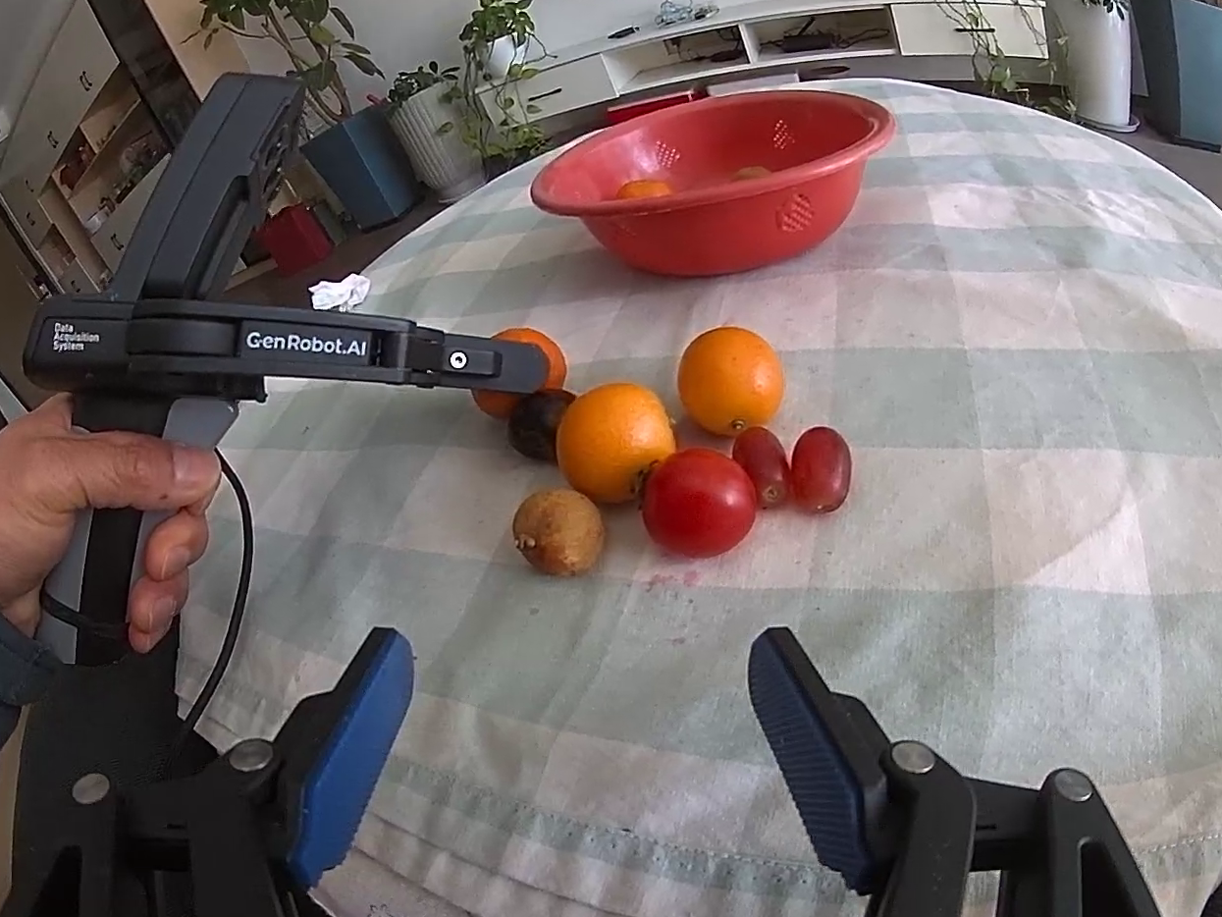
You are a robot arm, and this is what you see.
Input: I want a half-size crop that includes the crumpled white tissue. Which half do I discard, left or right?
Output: right
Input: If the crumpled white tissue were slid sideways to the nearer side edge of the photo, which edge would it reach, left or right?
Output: left
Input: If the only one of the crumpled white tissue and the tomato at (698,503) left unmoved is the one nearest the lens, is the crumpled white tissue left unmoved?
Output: no
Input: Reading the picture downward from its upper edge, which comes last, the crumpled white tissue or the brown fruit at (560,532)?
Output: the brown fruit
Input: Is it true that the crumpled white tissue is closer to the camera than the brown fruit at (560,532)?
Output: no
